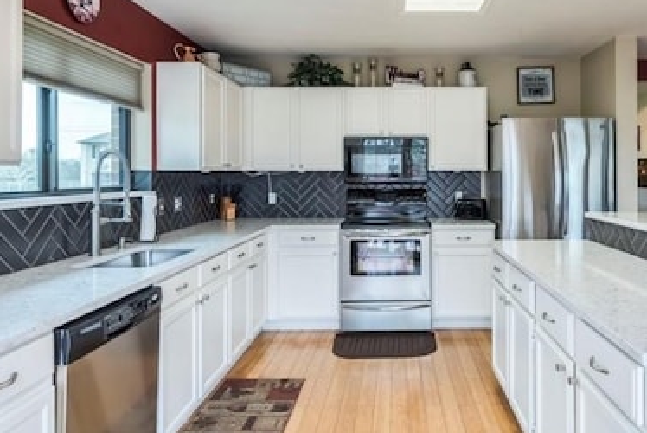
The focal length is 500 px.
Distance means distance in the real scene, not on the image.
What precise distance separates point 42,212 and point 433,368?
249 centimetres

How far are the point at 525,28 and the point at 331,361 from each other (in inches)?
112

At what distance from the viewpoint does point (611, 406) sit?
1.40 metres

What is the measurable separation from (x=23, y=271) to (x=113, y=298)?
658 millimetres

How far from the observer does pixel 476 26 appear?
11.6 ft

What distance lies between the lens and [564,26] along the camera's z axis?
3.41m

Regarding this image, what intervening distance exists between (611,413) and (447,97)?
3340 millimetres

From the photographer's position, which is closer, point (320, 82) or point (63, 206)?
point (63, 206)

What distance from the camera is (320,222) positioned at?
4418mm

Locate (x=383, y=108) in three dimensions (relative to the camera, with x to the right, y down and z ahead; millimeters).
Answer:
(547, -980, 4396)

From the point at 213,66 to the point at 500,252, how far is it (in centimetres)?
273

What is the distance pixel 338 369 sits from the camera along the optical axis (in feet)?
11.7

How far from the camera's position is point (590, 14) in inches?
122

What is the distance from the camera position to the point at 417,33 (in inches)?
148

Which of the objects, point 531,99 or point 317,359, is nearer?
point 317,359

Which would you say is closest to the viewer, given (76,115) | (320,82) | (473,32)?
(76,115)

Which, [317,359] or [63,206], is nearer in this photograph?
[63,206]

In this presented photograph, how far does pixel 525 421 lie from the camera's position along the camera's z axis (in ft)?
7.59

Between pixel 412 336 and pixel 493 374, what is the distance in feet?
3.03

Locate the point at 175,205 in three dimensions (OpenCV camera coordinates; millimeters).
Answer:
(-1083, -108, 3991)

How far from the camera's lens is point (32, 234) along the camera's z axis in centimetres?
254

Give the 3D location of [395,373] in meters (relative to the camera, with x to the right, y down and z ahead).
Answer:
(0.50, 1.03, 3.46)

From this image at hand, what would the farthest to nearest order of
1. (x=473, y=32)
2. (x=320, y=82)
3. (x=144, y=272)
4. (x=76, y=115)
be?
(x=320, y=82) → (x=473, y=32) → (x=76, y=115) → (x=144, y=272)
